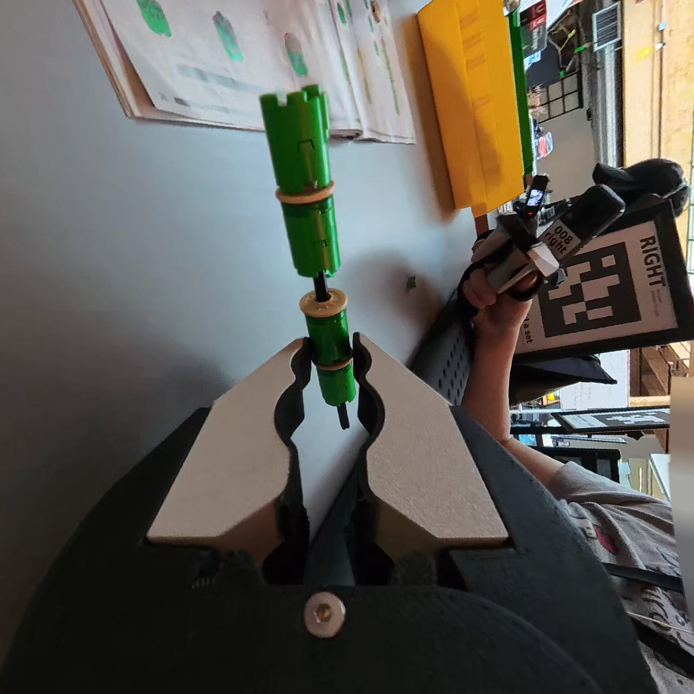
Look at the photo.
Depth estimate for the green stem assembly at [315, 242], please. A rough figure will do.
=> Approximately 11 centimeters.
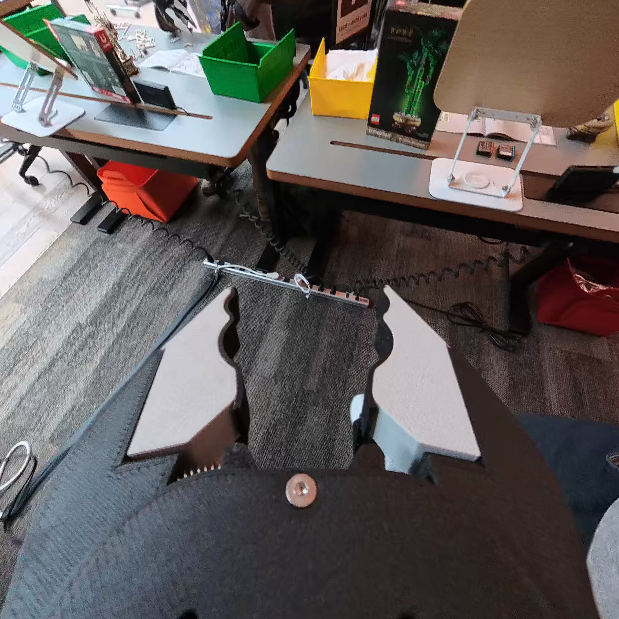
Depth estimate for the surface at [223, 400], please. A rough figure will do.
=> Approximately 7 centimeters.
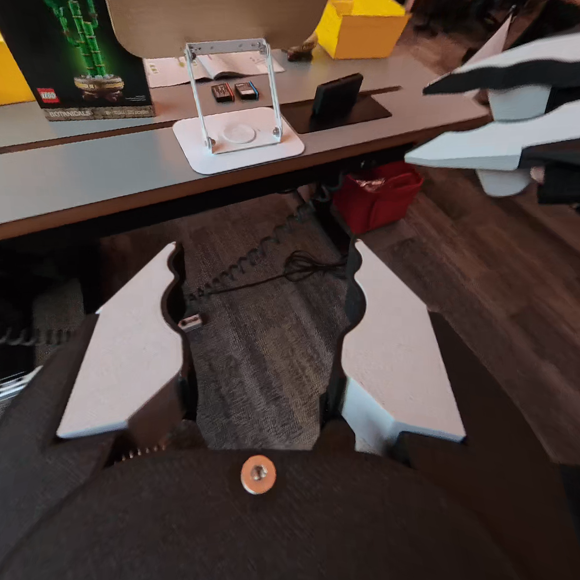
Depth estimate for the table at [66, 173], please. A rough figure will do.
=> Approximately 44 centimeters.
